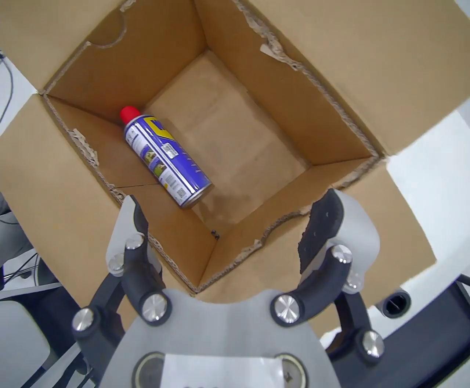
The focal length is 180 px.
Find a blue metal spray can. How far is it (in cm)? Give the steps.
Position in the image: (167, 158)
Opposite edges: (147, 165), (175, 141)
Size in pixels = √((175 − 147)² + (165 − 141)²) = 37 px
True size ≈ 6.0 cm
Distance from the camera = focal length × true size ÷ size in pixels = 180 × 6.0 ÷ 37 = 29.2 cm
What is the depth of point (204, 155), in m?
0.326
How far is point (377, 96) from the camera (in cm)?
14.2
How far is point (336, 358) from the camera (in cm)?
5.5
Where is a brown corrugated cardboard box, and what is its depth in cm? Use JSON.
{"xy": [301, 74], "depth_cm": 16.3}
